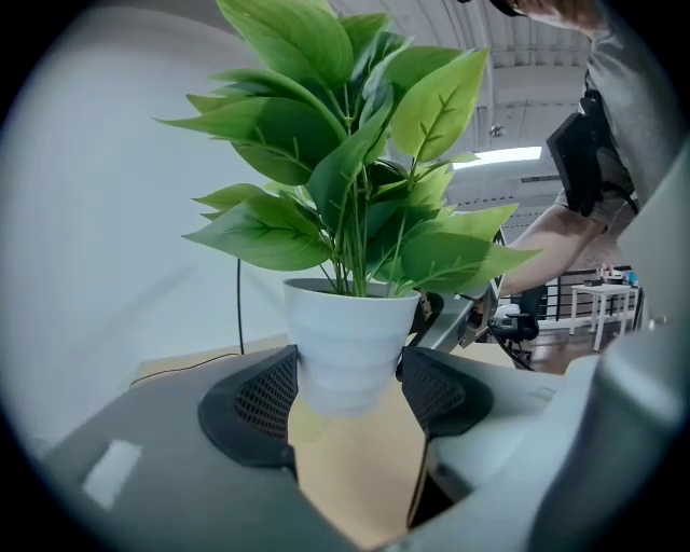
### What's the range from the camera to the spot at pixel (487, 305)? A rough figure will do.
~14 centimetres

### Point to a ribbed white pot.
(350, 346)

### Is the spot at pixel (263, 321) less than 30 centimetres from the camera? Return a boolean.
False

